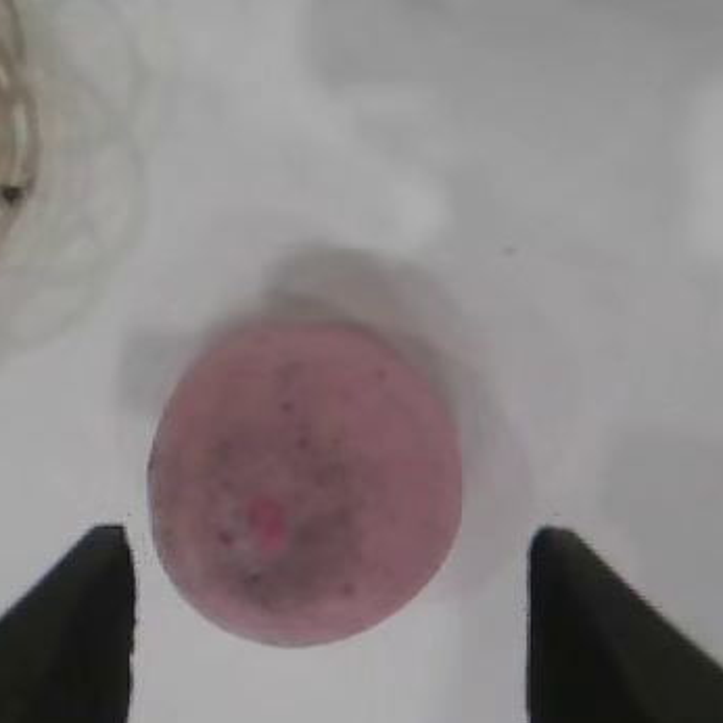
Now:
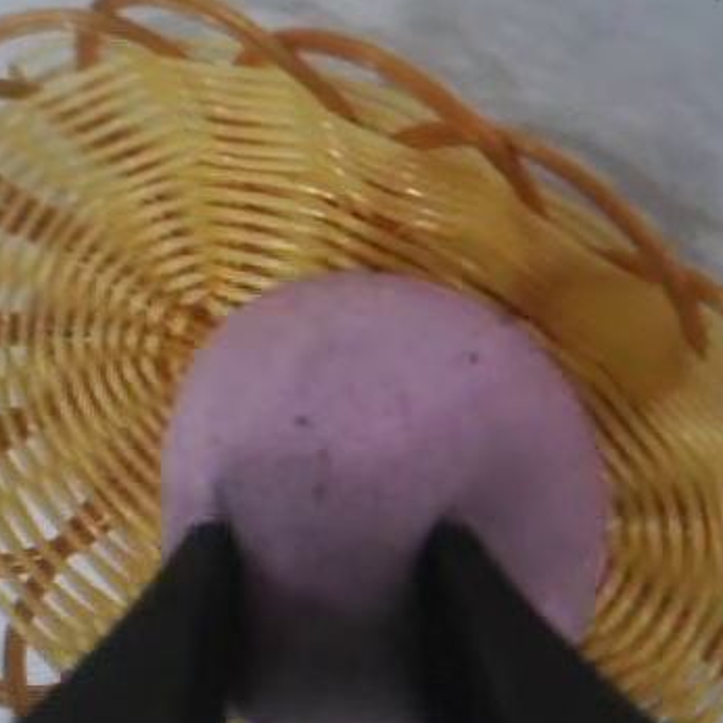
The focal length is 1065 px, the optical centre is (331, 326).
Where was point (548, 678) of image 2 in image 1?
on the gripper
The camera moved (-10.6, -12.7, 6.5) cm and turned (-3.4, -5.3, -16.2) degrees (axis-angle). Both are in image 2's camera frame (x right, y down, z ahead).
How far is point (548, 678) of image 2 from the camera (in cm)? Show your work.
Same point in image 1: it moves with the camera, so can't triangulate
Depth ≈ 8.8 cm
